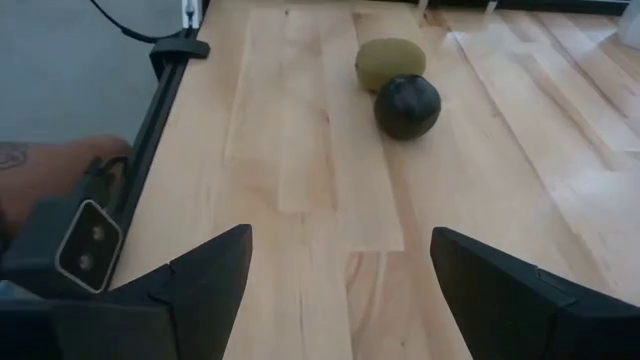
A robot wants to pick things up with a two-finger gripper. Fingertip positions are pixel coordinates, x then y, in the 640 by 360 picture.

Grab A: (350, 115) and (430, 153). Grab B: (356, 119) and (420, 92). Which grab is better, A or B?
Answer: B

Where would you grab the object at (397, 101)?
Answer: [[367, 93], [449, 131]]

